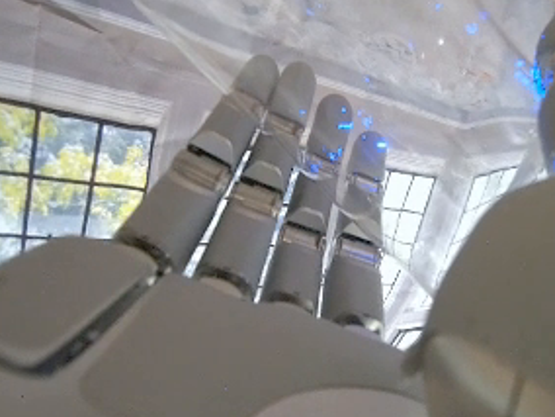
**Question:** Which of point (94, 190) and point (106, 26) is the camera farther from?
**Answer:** point (94, 190)

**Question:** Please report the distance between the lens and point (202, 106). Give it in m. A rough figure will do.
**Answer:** 0.51

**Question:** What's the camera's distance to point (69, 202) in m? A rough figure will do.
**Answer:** 0.50

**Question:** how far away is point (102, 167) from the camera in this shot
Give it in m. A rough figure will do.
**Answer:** 0.50

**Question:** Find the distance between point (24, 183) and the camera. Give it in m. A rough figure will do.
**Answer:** 0.48

